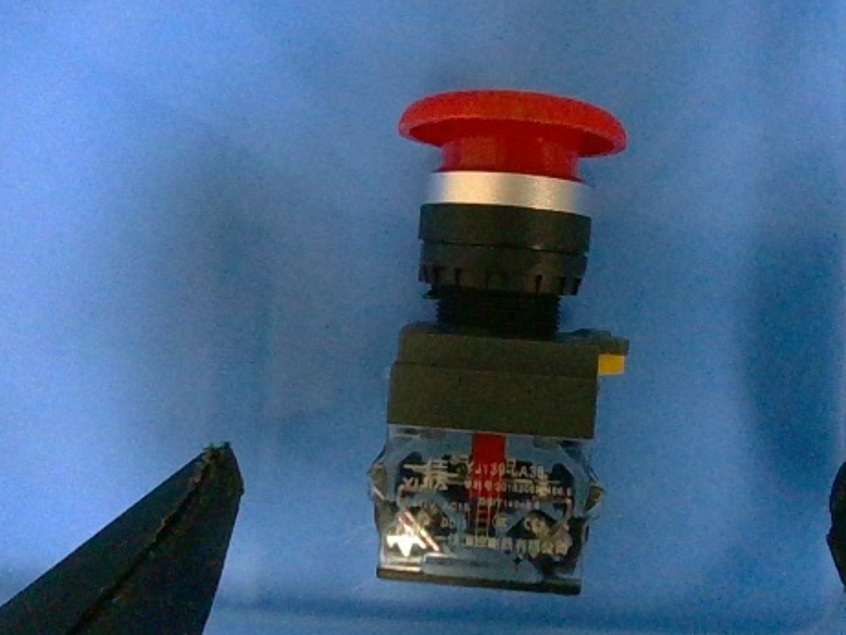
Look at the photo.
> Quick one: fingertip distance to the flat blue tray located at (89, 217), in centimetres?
It measures 10.1 cm.
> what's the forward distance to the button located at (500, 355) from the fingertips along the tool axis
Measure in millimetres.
Still 17 mm.
